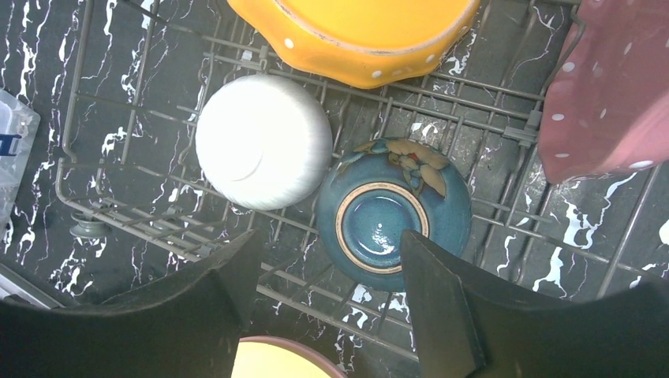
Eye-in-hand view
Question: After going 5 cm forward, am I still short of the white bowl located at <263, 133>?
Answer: yep

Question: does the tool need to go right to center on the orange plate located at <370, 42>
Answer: yep

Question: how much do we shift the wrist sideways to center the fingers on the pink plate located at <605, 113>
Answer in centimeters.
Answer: right: 14 cm

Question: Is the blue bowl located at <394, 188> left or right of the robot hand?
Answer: right

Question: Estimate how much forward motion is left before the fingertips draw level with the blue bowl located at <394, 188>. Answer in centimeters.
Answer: 6 cm

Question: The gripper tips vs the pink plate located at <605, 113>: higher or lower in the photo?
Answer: lower

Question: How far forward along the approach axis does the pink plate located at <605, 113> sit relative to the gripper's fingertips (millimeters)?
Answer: 61 mm

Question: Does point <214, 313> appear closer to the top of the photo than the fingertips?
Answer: nope

